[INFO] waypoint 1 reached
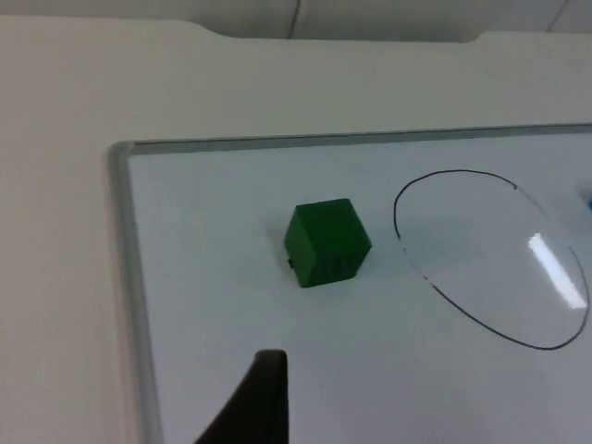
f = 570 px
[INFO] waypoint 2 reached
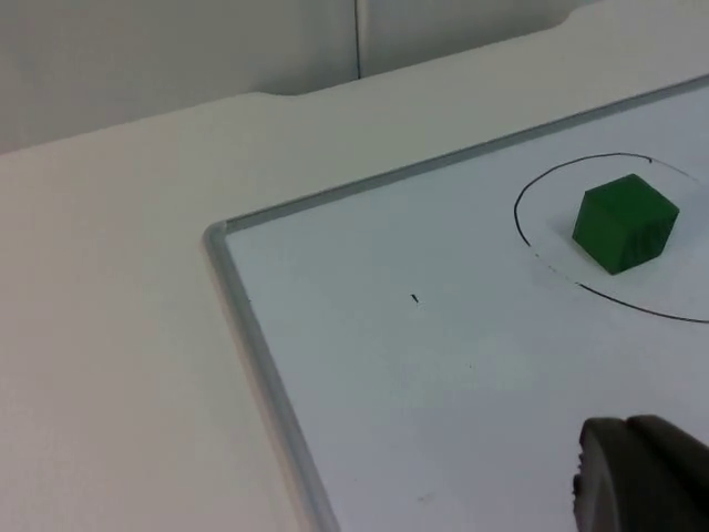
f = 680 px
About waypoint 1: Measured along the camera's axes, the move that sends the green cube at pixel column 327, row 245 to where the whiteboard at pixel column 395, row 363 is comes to 5.3 centimeters to the right, 9.1 centimeters down and 1.3 centimeters forward.
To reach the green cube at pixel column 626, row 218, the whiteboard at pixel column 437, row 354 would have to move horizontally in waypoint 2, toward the right.
